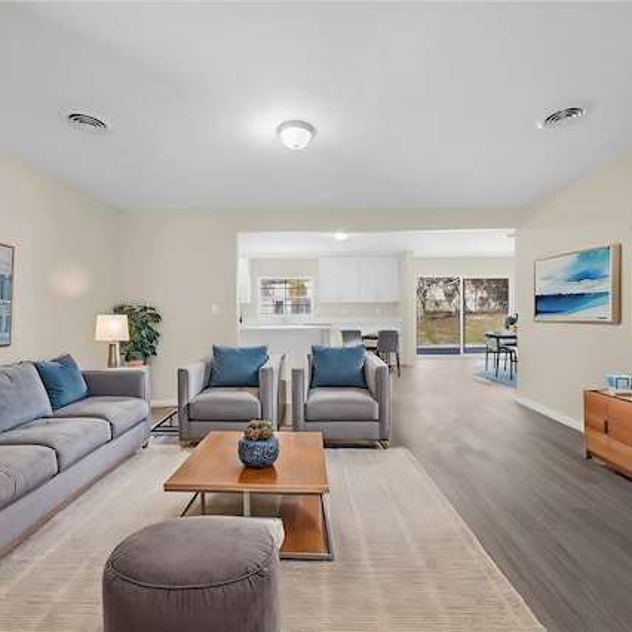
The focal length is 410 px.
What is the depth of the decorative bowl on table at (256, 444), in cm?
225.8
